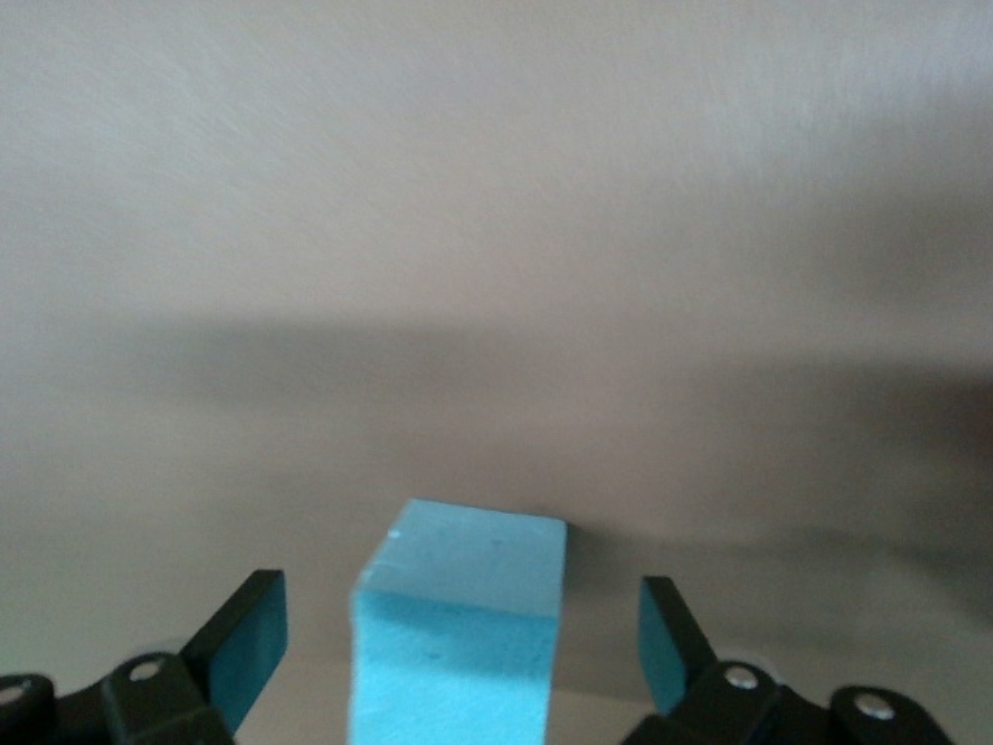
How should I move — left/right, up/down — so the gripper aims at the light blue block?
1 millimeter left, 5 millimeters down

